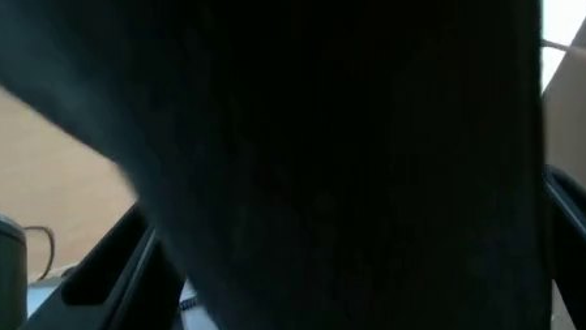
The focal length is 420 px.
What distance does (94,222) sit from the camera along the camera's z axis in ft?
4.258

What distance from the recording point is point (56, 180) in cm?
138.9

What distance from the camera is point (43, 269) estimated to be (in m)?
1.233

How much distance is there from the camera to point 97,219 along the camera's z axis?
130.2 cm

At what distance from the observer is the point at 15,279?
0.432 m

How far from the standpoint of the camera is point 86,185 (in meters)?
1.367

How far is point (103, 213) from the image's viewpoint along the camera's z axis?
1311 millimetres

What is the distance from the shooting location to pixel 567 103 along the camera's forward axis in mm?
717
